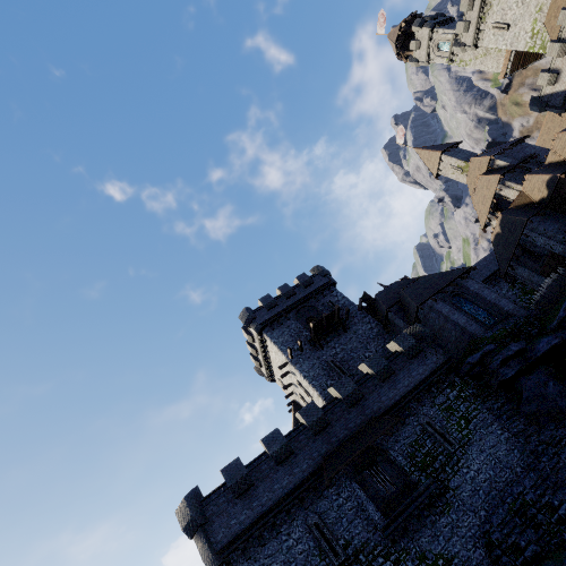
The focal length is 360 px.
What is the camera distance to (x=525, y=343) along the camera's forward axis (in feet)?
84.2

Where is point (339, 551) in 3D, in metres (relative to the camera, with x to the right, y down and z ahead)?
(2.97, 14.21, 19.66)

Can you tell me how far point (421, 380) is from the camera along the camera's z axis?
25606 mm

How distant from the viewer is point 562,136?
33.0 m

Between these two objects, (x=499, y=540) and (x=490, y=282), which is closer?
(x=499, y=540)

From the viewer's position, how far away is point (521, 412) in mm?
23669

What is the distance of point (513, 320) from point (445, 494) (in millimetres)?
14270

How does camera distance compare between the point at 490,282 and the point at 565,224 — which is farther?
the point at 490,282

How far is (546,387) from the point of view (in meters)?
23.5

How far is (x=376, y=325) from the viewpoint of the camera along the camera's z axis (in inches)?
1448

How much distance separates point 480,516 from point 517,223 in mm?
24358

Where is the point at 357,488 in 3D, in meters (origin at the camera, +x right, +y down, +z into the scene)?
(4.35, 11.98, 21.63)

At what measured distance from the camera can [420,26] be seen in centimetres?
5883

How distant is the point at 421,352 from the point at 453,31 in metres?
55.4

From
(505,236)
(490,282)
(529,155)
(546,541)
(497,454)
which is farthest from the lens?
(490,282)

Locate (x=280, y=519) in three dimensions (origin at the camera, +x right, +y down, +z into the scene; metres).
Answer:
(-0.16, 13.47, 21.10)

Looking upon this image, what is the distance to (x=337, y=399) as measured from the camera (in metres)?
25.4

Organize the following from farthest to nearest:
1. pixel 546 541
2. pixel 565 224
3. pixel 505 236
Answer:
pixel 505 236 > pixel 565 224 > pixel 546 541

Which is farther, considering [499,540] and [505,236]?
[505,236]

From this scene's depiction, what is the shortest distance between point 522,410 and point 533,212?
18.2m

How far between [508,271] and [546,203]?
6980 mm

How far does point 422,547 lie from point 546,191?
30022mm

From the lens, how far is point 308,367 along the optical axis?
3428 centimetres
